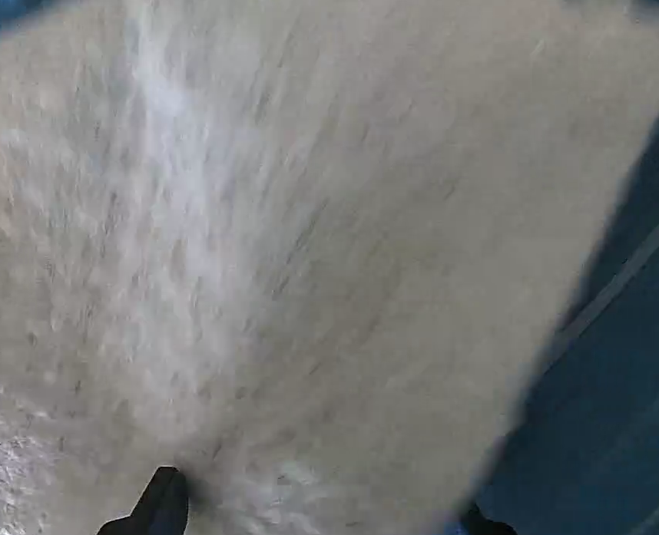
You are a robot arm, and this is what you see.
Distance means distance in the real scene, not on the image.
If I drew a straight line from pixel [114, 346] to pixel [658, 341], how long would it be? 141 millimetres
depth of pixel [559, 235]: 95 millimetres
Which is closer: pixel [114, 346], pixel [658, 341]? pixel [658, 341]
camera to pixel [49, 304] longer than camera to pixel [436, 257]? yes
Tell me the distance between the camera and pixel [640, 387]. 93 millimetres
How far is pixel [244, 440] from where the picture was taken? 113 millimetres
